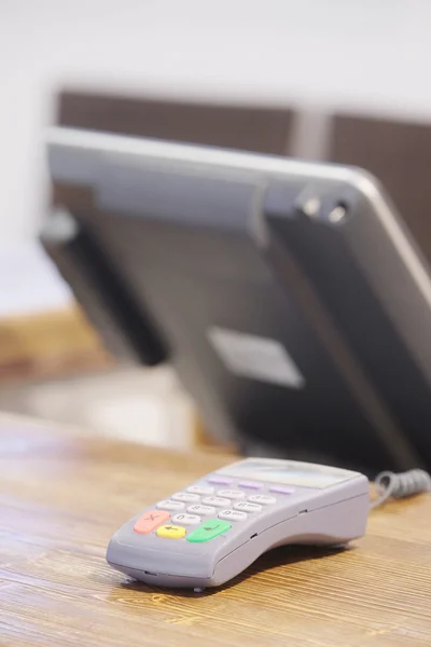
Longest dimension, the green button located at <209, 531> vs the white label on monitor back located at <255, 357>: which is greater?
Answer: white label on monitor back
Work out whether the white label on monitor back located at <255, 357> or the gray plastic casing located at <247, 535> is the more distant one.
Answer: white label on monitor back
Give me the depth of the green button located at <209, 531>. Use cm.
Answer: 92.8
